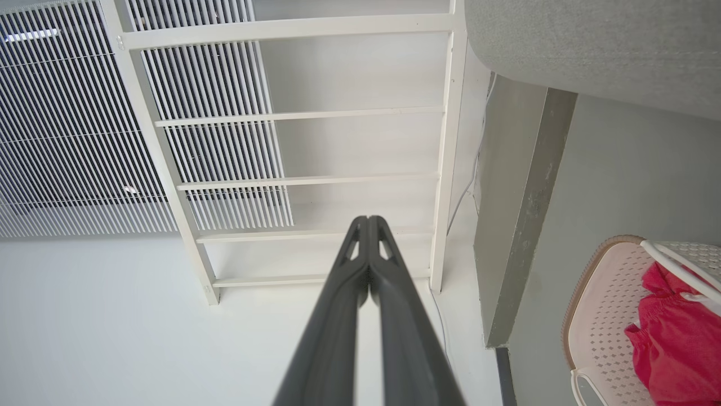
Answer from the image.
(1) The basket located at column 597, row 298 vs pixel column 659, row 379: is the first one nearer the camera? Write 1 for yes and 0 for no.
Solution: 0
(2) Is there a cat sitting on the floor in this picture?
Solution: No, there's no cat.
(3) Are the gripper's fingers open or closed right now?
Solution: The gripper is closed, with its fingertips touching.
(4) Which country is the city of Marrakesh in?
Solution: Marrakesh is in Morocco.
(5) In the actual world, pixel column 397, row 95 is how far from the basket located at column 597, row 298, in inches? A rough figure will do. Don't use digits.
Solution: Thirty inches.
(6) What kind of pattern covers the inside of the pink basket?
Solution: It is covered in rows of small holes.
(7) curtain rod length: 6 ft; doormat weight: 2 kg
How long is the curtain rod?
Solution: The curtain rod is 6 ft long.
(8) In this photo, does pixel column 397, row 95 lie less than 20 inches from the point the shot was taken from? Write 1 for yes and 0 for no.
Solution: 0
